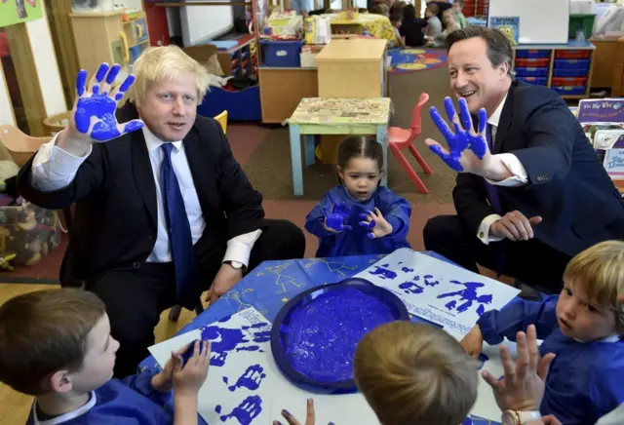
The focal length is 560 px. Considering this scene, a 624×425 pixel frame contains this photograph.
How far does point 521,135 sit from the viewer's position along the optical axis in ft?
5.32

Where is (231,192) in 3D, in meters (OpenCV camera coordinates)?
(-0.27, -0.07, 1.86)

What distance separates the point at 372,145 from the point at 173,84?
2.47 ft

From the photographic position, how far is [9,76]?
3346mm

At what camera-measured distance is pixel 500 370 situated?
117cm

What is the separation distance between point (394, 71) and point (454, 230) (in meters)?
4.95

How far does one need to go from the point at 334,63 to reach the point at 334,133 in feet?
2.20

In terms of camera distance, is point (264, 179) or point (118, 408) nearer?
point (118, 408)

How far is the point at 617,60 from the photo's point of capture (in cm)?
477

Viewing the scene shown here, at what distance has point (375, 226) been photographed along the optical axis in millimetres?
1730

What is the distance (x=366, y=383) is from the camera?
2.43 feet

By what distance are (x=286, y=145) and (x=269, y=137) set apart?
0.25m

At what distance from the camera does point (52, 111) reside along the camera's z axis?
3592 millimetres

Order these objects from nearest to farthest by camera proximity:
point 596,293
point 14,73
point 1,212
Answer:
1. point 596,293
2. point 1,212
3. point 14,73

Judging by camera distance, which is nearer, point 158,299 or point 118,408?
point 118,408

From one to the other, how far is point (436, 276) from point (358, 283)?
0.78 feet

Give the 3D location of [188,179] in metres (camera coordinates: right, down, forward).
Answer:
(-0.38, -0.10, 1.75)

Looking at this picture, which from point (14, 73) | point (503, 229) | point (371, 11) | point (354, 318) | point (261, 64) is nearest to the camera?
point (354, 318)

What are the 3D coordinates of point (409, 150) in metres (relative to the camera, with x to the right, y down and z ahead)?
(0.63, -0.40, 3.62)

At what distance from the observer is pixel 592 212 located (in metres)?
1.68

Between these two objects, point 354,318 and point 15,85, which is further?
point 15,85

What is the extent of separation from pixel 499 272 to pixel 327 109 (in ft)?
5.39

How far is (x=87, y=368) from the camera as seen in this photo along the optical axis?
0.97 meters
